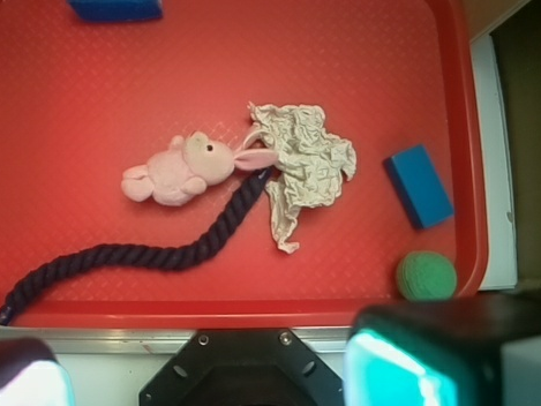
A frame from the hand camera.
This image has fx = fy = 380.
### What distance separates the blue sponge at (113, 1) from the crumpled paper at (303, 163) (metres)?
0.188 metres

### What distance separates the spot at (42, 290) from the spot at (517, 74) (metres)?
0.419 metres

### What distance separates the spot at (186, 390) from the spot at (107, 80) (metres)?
0.244 metres

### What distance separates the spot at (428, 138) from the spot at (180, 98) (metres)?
0.204 metres

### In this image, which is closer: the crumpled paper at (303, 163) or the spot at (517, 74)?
the crumpled paper at (303, 163)

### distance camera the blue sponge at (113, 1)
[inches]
10.9 inches

